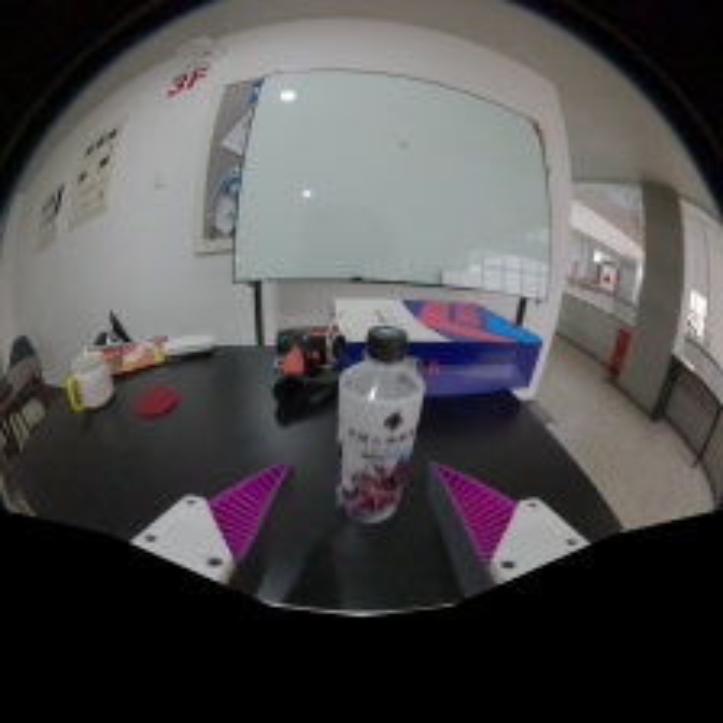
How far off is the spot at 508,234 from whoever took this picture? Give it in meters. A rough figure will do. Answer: 0.89
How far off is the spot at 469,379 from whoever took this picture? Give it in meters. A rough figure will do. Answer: 0.50
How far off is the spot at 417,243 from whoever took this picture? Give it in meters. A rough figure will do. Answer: 0.87
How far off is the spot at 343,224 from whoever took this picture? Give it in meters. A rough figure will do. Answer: 0.83
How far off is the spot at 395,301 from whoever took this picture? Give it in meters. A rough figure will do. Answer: 0.70
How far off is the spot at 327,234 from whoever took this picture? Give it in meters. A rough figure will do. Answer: 0.83
